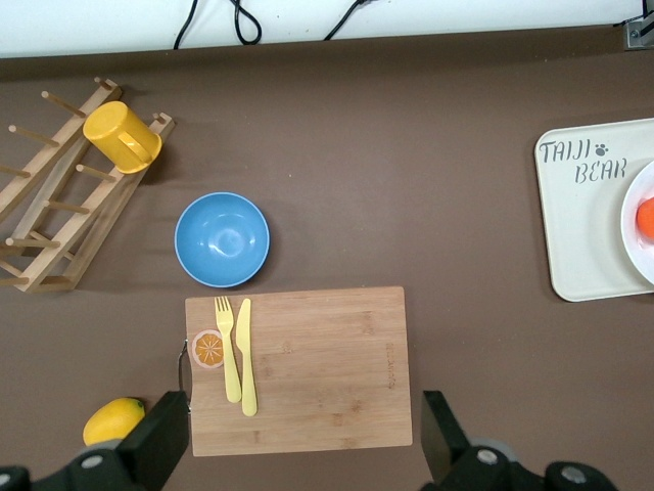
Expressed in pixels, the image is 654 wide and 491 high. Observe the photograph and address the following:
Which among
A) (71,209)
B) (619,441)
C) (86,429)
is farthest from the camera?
(619,441)

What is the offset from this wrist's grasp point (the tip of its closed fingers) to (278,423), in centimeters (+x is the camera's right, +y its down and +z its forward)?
(-6.7, 19.7, 42.3)

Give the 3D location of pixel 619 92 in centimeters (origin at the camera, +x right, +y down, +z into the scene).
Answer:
(45.5, -24.7, 61.7)

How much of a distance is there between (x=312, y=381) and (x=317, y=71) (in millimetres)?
477

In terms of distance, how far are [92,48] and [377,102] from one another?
45.9 cm

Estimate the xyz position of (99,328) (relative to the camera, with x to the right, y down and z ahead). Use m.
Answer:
(-0.358, 0.122, 0.609)

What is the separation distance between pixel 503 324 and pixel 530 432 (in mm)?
168

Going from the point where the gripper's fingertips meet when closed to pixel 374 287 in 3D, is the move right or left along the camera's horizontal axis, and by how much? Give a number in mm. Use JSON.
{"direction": "right", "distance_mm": 77}

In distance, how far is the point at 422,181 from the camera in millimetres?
614

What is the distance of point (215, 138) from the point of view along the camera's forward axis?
2.029ft

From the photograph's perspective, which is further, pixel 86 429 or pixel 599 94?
pixel 599 94

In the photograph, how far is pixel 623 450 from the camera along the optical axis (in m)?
0.598

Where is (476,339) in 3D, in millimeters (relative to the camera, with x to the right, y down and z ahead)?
(225, 137, 606)

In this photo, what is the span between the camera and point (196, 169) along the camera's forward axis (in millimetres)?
617

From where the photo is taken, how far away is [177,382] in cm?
60.6

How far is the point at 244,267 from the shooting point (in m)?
0.588

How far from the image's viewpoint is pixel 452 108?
0.618 metres

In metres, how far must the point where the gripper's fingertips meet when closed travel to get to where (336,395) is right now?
0.450

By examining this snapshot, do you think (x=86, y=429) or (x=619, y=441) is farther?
(x=619, y=441)

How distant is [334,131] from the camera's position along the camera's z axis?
61.8 centimetres

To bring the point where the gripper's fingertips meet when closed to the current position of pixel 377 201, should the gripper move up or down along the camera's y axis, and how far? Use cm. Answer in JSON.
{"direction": "up", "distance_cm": 13.8}

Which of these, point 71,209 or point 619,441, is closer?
point 71,209

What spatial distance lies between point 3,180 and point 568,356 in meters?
0.925

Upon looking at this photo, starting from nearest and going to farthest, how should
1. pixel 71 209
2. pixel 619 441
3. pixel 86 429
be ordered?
pixel 71 209 → pixel 86 429 → pixel 619 441

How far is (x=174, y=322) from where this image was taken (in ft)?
1.998

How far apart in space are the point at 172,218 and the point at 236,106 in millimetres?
201

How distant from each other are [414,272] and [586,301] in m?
0.269
